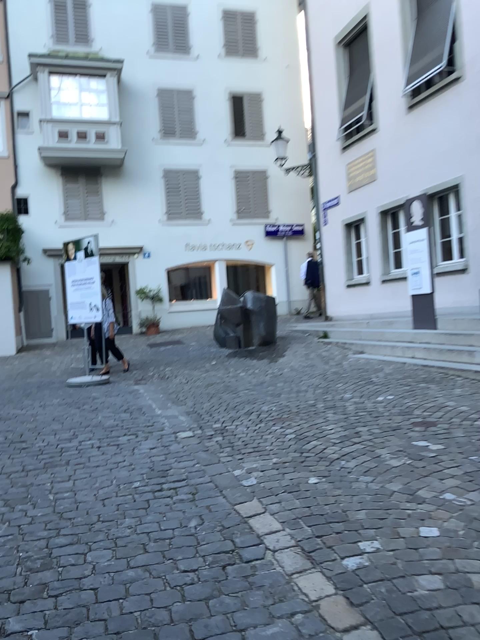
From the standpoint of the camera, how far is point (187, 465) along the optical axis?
3844 millimetres

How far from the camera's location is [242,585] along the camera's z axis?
2.29m

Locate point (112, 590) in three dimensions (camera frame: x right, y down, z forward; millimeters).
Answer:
(-545, 1195, 2291)

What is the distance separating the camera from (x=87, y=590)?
230cm

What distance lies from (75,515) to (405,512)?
1853mm

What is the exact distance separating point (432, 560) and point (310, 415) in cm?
256

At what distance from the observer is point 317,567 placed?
93.6 inches

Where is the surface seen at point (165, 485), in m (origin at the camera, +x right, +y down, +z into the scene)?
(-0.48, 1.13, 3.48)

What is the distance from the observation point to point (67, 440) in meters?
4.64

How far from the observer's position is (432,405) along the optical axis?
480 cm

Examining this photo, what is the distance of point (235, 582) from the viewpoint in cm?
231

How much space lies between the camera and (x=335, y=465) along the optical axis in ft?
11.8

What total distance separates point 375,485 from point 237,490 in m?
0.84

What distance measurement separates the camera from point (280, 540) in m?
2.65

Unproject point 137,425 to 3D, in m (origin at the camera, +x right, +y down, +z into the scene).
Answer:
(-0.95, 1.05, 4.98)
